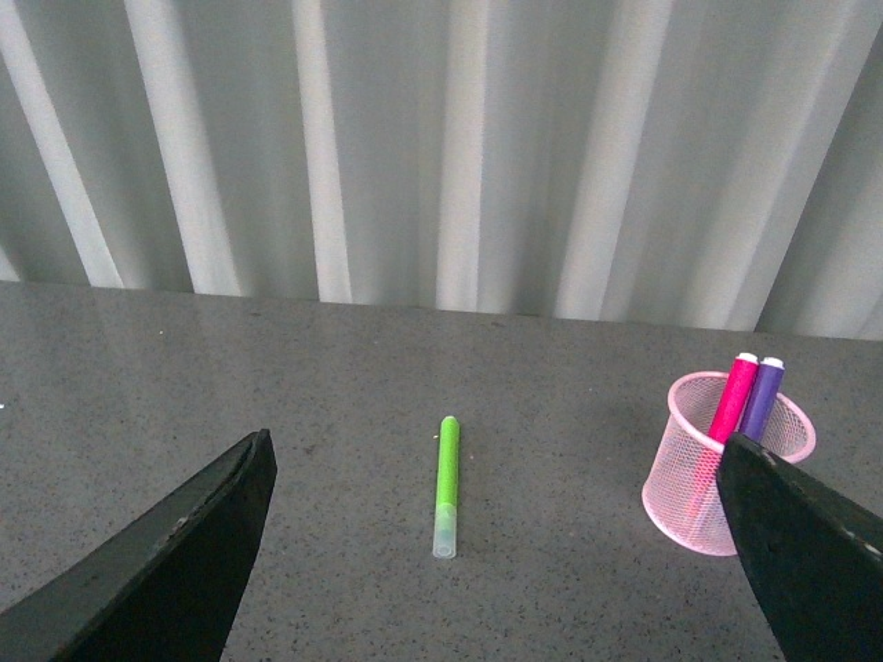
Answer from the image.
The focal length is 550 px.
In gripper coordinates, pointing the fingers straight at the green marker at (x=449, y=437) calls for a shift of 0.2 centimeters to the left and 23.5 centimeters down.
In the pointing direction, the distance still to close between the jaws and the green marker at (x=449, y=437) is 28.3 centimeters.
